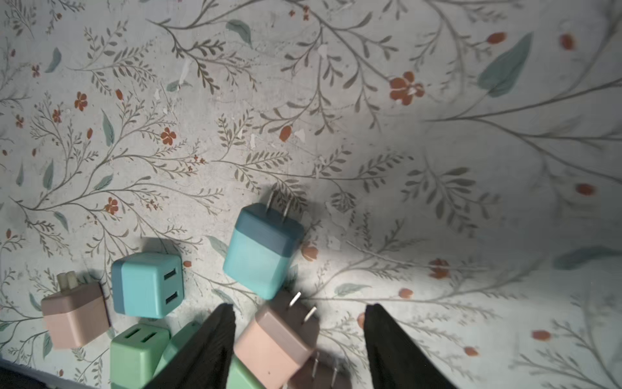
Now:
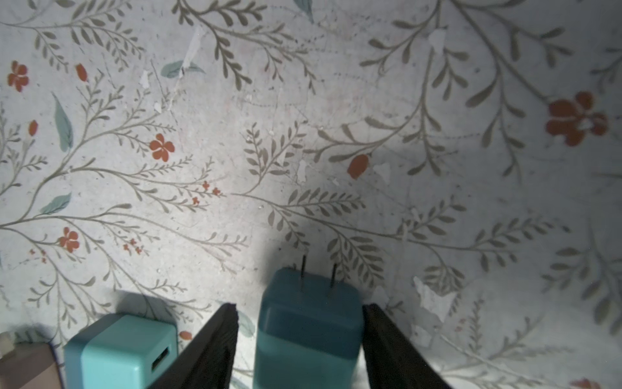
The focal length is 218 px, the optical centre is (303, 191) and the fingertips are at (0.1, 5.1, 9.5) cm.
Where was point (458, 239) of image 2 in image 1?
[349, 173]
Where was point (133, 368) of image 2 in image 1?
[153, 274]
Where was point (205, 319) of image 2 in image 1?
[199, 250]
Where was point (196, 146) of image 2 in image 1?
[189, 132]
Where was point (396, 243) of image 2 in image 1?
[312, 180]
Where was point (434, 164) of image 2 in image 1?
[329, 126]
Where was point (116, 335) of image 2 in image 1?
[141, 258]
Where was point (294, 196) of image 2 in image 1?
[249, 158]
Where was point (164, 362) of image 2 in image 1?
[172, 278]
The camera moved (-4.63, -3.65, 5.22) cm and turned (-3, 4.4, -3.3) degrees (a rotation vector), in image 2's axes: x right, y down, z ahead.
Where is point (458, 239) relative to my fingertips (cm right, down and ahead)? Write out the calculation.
Match in image 1: (349, 173)
Lens distortion: small
Corrected for the turn = (349, 173) rotated by (3, -4.4, 3.3) degrees = (333, 164)
Disparity in x = 333 - 458 = -125 px
Pixels from centre = 333 - 303 = 30 px
Depth = (focal length * move right - pixels from centre * move ahead) / disparity = (218 * (-4.63) - 30 * 5.22) / (-125) = (-1009.34 - 156.6) / (-125) = -1165.94 / (-125) = 9.3 cm
Right of the camera ≈ 6.7 cm
Down from the camera ≈ 1.9 cm
From the fingertips = (right, down, depth) - fingertips = (6.7, 1.9, 9.3) - (0.1, 5.1, 9.5) = (6.6, -3.2, -0.2) cm
Would closing now pinch that exact spot? no
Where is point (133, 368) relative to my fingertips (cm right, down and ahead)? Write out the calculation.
Match in image 1: (153, 274)
Lens distortion: small
Corrected for the turn = (153, 274) rotated by (3, -4.4, 3.3) degrees = (125, 256)
Disparity in y = 256 - 368 = -112 px
Pixels from centre = 256 - 191 = 65 px
Depth = (focal length * move down - pixels from centre * move ahead) / disparity = (218 * (-3.65) - 65 * 5.22) / (-112) = (-795.7 - 339.3) / (-112) = -1135 / (-112) = 10.1 cm
Right of the camera ≈ -7.8 cm
Down from the camera ≈ 7.6 cm
From the fingertips = (right, down, depth) - fingertips = (-7.8, 7.6, 10.1) - (0.1, 5.1, 9.5) = (-7.9, 2.5, 0.6) cm
Would closing now pinch that exact spot? no
